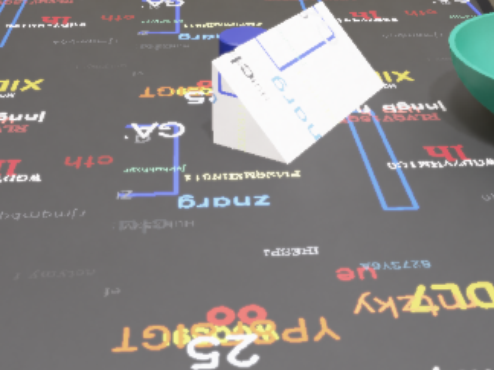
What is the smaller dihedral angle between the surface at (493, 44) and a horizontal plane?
56°

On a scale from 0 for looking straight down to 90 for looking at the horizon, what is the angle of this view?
61°

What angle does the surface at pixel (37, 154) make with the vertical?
90°

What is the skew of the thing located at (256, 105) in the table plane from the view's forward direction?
32°

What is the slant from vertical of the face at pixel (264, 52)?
45°

